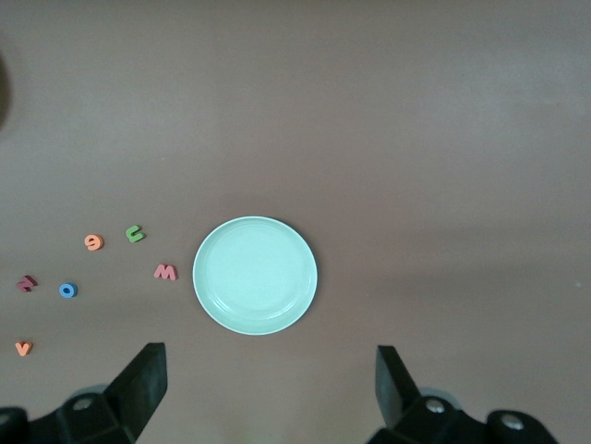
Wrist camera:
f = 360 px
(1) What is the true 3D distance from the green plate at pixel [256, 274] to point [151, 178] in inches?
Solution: Straight line: 9.0 inches.
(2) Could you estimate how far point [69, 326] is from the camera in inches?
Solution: Depth: 24.2 inches.
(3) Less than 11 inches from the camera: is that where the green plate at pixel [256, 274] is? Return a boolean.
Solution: false
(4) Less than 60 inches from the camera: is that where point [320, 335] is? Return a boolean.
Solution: true
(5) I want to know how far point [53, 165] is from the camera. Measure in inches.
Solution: Roughly 22.3 inches.
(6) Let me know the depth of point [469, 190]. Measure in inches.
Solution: Depth: 22.2 inches.
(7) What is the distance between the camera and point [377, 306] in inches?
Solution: Roughly 23.6 inches.
